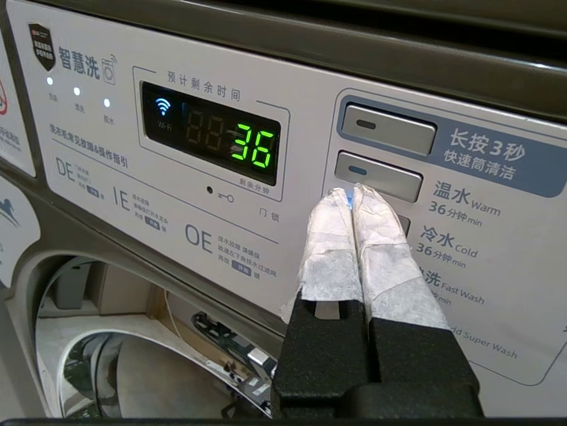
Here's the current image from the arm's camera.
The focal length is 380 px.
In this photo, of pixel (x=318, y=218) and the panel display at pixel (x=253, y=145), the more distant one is the panel display at pixel (x=253, y=145).
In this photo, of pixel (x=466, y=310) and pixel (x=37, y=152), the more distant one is pixel (x=37, y=152).
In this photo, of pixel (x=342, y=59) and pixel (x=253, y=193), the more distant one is pixel (x=253, y=193).
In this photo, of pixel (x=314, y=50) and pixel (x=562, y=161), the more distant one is pixel (x=314, y=50).
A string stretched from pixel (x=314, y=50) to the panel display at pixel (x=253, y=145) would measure 43 mm.
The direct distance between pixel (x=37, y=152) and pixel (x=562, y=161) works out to 270 mm.
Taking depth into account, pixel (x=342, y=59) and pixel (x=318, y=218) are 52 mm apart.
